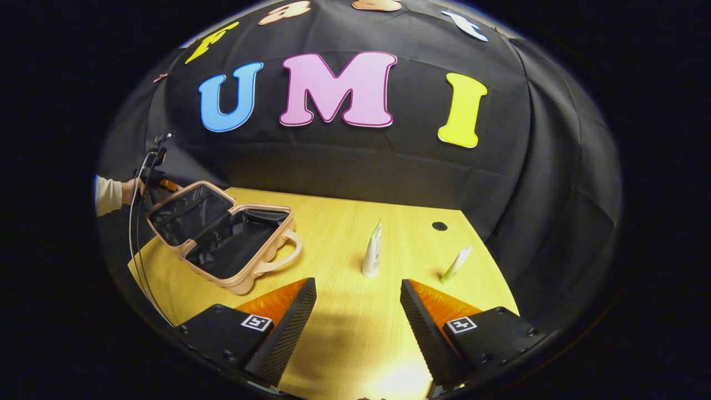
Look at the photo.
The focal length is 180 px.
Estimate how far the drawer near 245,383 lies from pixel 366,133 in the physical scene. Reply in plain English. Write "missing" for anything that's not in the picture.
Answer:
missing
Along the viewing direction, how far away is pixel 457,238? Reply in plain English.
Answer:
49.5 cm.
If you measured from the camera, would pixel 323,78 or the desk near 344,333 be closer? Reply in plain English. Write "missing" for anything that's not in the picture.
Answer:
I'd say the desk near 344,333.
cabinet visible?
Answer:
nope
Give a pixel on a white tube, and its distance along the optical axis in cm. Write "missing" for anything that's not in the picture.
Answer:
373,256, 33.6 cm
Say the depth of pixel 340,161. Reply in plain English.
Answer:
Pixel 340,161 sits about 58.2 cm away.
Locate a smaller greenish tube with one point. Write "missing" for anything that's not in the picture.
Answer:
455,264
